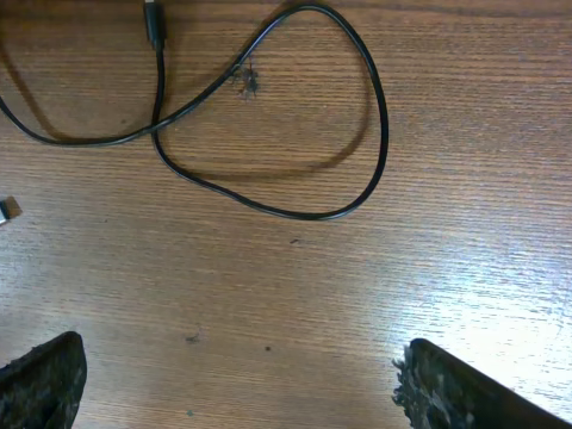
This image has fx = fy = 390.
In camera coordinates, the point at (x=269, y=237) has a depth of 21.6 cm.
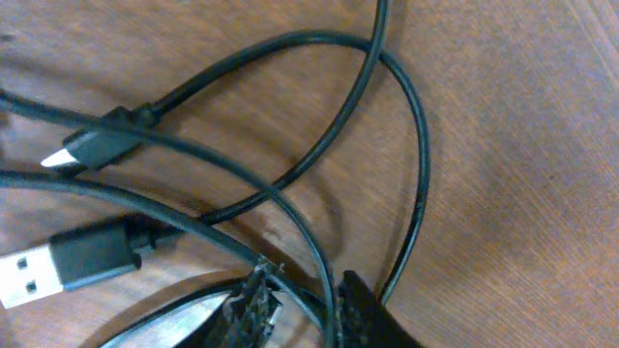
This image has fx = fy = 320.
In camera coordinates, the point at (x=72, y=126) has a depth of 7.7 cm.
